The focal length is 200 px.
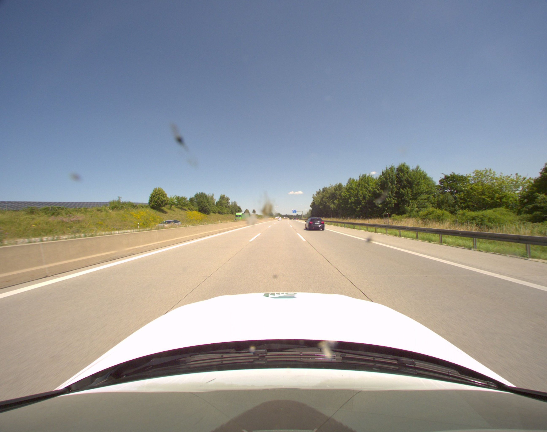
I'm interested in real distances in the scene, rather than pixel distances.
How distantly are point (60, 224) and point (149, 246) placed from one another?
3110 cm

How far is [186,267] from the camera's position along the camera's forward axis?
6224mm

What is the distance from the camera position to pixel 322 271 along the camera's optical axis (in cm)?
558

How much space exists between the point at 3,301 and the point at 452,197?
4931cm

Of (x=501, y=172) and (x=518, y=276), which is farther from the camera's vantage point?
(x=501, y=172)

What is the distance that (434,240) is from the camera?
12.6m

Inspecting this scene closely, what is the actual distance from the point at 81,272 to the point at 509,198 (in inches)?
1911

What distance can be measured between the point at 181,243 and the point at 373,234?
14215 mm

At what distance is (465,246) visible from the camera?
10.3 metres

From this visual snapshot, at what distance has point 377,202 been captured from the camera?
41.7m

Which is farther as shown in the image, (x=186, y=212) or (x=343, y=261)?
(x=186, y=212)

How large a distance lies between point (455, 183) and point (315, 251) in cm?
4645

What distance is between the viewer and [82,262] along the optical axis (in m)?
6.41

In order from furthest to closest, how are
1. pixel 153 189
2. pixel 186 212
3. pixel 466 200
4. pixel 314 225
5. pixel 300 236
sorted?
pixel 186 212
pixel 153 189
pixel 466 200
pixel 314 225
pixel 300 236

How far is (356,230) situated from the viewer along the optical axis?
71.3 feet

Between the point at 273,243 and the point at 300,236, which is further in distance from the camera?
the point at 300,236

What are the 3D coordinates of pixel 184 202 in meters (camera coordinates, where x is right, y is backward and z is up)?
(-34.61, -76.46, 4.54)

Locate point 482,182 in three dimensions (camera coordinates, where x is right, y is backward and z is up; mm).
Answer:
(36372, -36260, 5701)

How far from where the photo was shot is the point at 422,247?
32.1ft

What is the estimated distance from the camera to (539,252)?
786 cm

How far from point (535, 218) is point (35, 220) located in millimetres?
59390

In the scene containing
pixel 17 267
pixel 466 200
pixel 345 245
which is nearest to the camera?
pixel 17 267

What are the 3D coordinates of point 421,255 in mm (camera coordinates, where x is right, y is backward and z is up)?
(5451, -7711, -1534)
